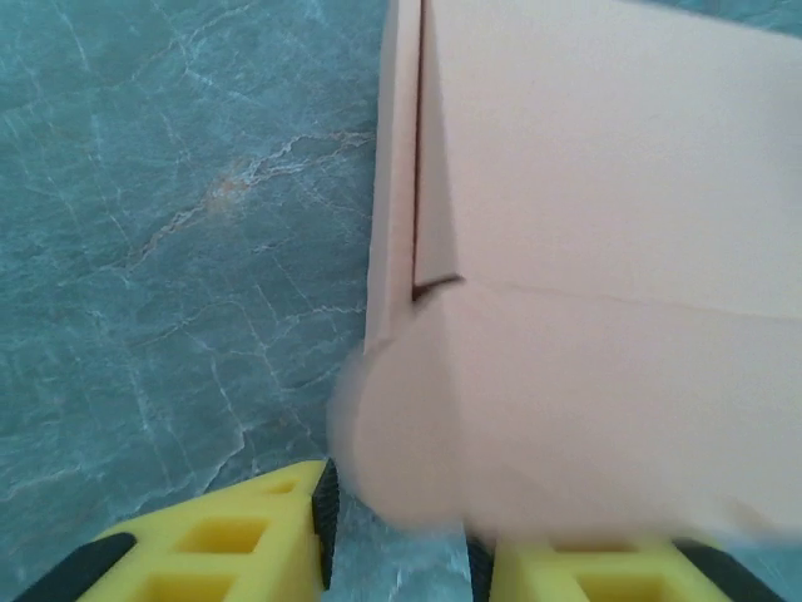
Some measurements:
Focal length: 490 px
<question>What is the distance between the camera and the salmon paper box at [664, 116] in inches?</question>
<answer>4.7 inches.</answer>
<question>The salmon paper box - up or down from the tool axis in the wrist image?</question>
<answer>Up.</answer>
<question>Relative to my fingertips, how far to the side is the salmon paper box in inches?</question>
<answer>Right 2.5 inches.</answer>
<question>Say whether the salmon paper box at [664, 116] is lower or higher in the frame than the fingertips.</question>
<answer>Higher.</answer>
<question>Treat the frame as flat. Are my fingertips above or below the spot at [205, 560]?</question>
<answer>Above.</answer>
